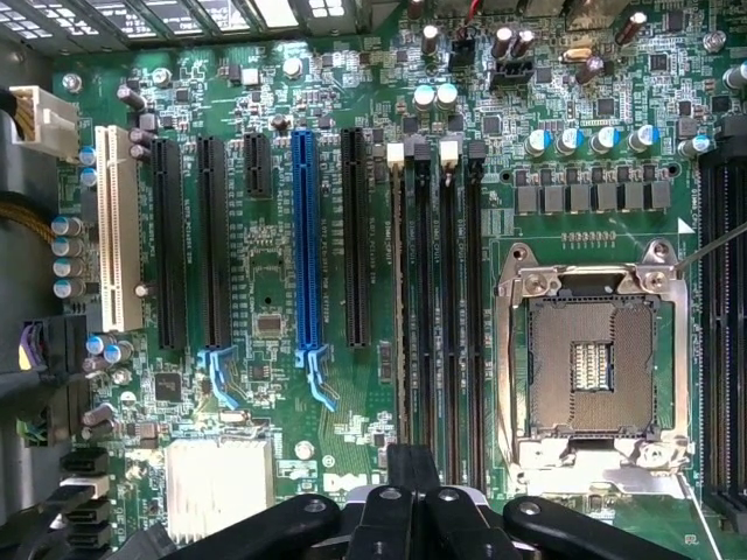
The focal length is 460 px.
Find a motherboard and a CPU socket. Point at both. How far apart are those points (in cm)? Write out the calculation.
Motherboard: pixel (279, 292), depth ≈ 20.1 cm
CPU socket: pixel (590, 362), depth ≈ 18.9 cm
Gap in the image plane ≈ 13.4 cm
Depth gap = 20.1 − 18.9 = 1.2 cm
Distance = √(gap in the image plane² + depth gap²) = √(13.4² + 1.2²) = 13.5 cm
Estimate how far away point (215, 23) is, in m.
0.187
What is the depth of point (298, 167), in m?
0.190
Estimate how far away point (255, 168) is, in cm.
18.9
